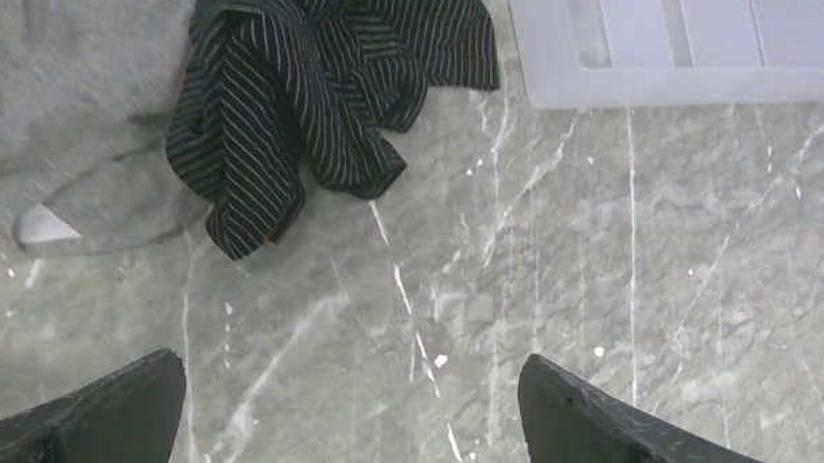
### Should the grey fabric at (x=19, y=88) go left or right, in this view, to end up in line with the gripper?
Right

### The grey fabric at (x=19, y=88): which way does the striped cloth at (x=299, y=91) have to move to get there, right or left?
Left

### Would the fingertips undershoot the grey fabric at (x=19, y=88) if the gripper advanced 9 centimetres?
Yes

